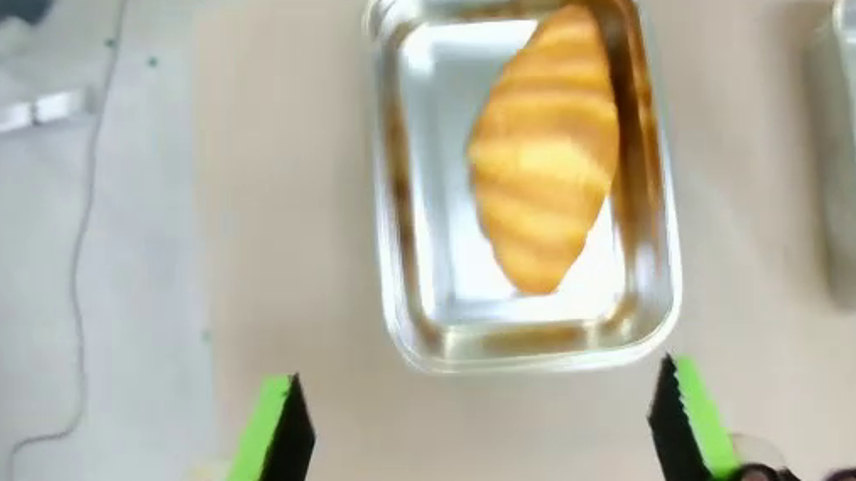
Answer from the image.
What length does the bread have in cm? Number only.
13.5
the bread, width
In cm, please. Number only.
7.0
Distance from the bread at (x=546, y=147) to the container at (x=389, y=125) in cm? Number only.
7.1
